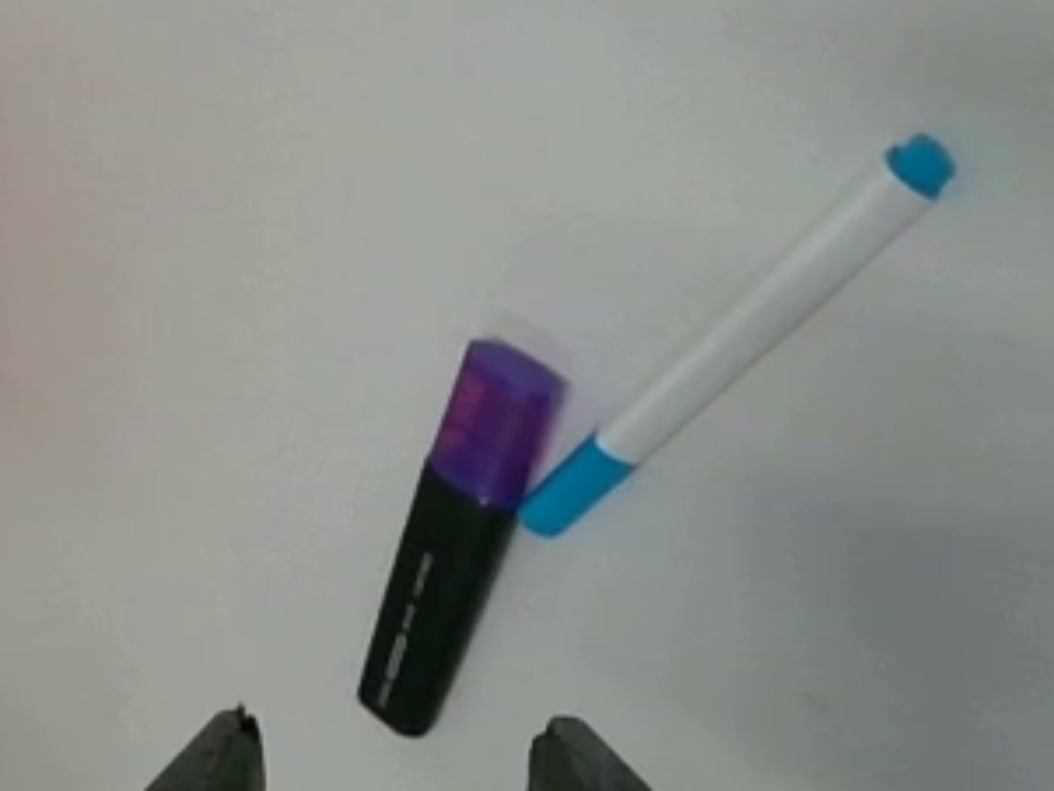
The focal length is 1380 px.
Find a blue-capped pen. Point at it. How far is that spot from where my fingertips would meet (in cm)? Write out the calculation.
Where the fingertips would meet: pixel (395, 742), depth ~ 14.9 cm
Blue-capped pen: pixel (740, 337), depth ~ 28.8 cm
Ahead = object depth - fingertip depth = 28.8 - 14.9 = 13.9 cm
Right of the fingertips ~ 6.9 cm
Down from the fingertips ~ -6.4 cm
Straight-line distance = sqrt(ahead**2 + right**2 + down**2) = sqrt(13.9**2 + 6.9**2 + (-6.4)**2) = 16.8 cm
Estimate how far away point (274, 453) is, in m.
0.390
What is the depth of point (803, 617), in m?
0.291
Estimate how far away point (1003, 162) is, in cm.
25.1
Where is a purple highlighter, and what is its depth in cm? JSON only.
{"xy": [456, 537], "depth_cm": 33.3}
